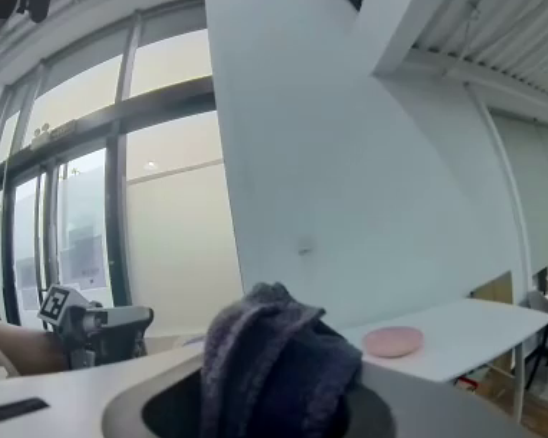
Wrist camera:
At what distance from the camera does the plate @ x=392, y=339 appear? Answer in a sentence.
It's about 0.75 meters away.
Depth to point x=274, y=132, please. Tell me briefly.
Approximately 1.29 meters.
Find the distance between point x=342, y=253 and the camera. Answer in a sentence.
The depth is 1.17 meters.
What's the distance to point x=149, y=272 from the camera position? Tell me briefly.
Close to 1.39 meters.
Distance to point x=55, y=203 exceeds distance to point x=370, y=250 by how much? Tell me briefly.
0.21 meters.
